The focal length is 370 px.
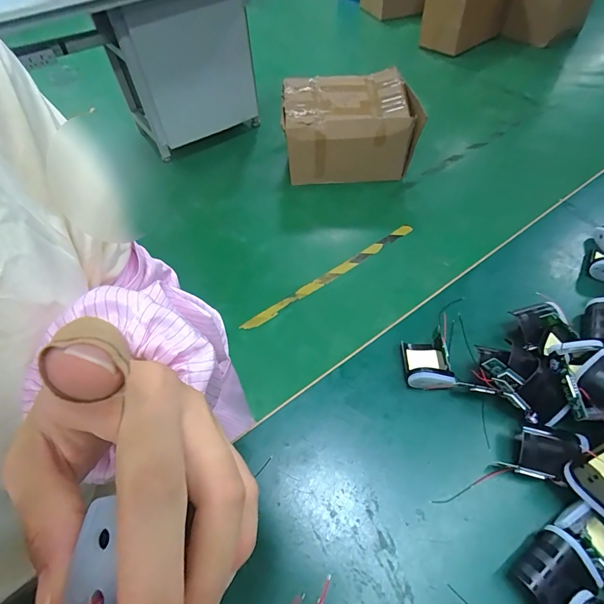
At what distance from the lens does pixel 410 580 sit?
225 mm

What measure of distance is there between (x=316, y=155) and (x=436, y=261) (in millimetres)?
670

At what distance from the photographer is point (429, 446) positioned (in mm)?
268

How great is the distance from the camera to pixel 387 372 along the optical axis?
1.001ft

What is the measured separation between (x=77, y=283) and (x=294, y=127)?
57.91 inches

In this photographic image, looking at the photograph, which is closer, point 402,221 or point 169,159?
point 402,221

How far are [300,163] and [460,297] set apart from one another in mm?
1393

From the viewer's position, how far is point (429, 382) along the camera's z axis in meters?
0.286

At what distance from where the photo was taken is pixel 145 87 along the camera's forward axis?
1650 mm

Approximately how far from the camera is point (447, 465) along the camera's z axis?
0.261 m

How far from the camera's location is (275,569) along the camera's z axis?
234mm

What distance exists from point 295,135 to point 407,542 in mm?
1539

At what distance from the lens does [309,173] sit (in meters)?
1.602

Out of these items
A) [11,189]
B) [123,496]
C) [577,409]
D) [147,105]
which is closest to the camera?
[123,496]

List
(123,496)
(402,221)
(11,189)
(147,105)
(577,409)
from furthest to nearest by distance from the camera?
(147,105)
(402,221)
(577,409)
(11,189)
(123,496)

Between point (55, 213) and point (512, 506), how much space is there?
35.6 cm

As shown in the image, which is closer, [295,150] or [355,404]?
[355,404]

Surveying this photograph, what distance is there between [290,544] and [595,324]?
297mm

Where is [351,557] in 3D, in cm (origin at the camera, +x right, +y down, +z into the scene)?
(3.1, 16.3, 23.3)

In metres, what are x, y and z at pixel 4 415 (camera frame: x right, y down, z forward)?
(-0.162, 0.062, 0.200)

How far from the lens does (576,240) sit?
14.62 inches

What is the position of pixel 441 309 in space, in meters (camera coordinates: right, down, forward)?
(0.126, 0.007, 0.333)

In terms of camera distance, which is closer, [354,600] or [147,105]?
[354,600]
